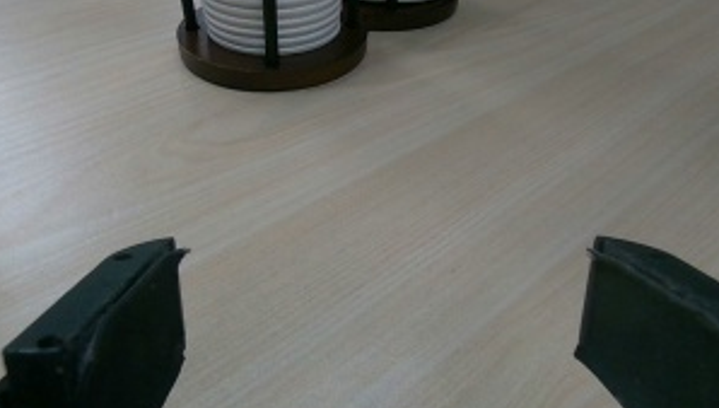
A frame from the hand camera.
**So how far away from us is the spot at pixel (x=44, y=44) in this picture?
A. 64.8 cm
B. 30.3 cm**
B

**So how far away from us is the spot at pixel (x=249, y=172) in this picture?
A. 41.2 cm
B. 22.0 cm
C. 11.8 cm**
B

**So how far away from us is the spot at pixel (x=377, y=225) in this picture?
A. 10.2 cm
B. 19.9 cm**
B

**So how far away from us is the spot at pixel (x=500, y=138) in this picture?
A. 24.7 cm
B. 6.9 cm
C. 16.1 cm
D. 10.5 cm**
A

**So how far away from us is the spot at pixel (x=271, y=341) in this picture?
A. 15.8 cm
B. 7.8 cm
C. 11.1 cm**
A

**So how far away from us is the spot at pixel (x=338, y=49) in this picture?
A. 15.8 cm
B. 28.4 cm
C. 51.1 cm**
B

